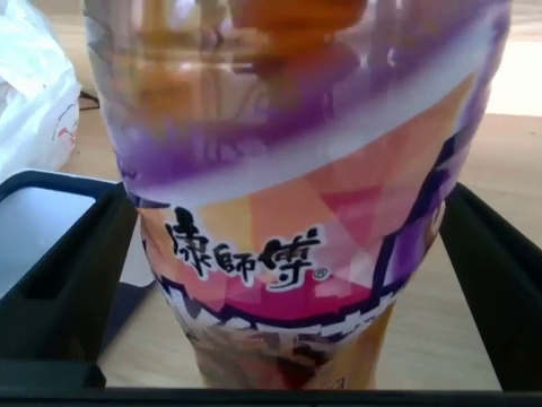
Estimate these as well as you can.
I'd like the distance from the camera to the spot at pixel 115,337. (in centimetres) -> Roughly 20.8 centimetres
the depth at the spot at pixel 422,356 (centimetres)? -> Roughly 19.1 centimetres
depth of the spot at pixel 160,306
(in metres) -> Roughly 0.224 metres
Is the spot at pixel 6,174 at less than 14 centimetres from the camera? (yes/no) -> No
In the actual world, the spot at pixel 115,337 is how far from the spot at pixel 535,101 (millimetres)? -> Roughly 427 millimetres
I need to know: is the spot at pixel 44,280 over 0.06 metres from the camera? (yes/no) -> Yes
